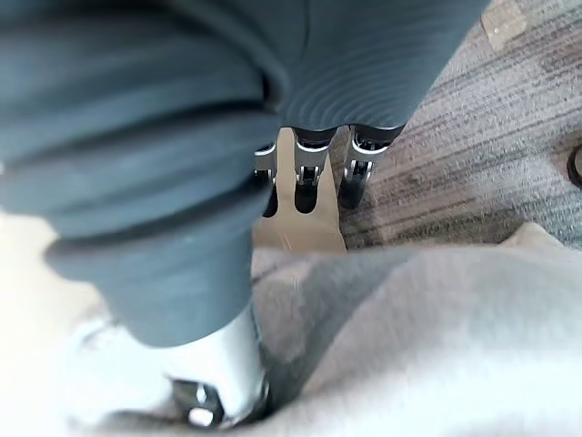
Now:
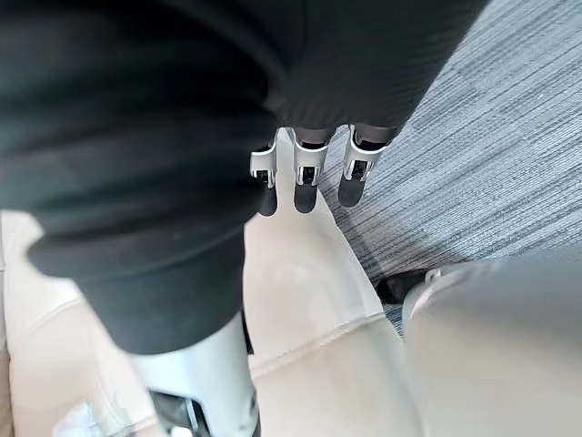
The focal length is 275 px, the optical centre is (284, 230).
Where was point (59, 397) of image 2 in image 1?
out of view
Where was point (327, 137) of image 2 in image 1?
on the gripper
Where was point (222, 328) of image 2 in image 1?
on the gripper
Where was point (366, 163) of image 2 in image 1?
on the gripper
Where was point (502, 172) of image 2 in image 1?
out of view
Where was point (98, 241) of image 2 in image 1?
on the gripper
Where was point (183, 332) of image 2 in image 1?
on the gripper
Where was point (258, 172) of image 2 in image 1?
on the gripper
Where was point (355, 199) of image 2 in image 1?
on the gripper
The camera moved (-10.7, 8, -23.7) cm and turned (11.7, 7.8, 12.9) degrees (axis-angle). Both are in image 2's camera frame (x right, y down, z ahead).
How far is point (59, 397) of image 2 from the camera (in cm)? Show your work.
In image 1: out of view, so can't triangulate
Depth by eye ≈ 33.5 cm
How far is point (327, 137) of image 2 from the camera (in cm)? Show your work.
In image 1: it moves with the camera, so can't triangulate
Depth by eye ≈ 14.3 cm
